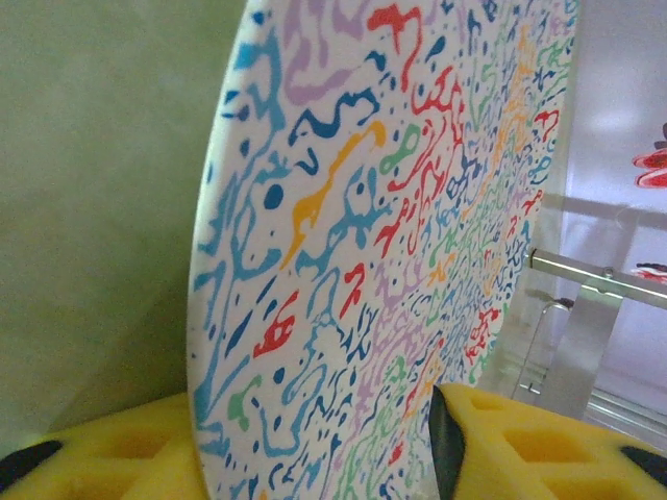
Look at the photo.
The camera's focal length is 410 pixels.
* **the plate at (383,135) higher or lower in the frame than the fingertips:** higher
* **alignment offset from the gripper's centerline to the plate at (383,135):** right: 0.9 cm, up: 5.0 cm
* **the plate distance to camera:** 9.1 cm
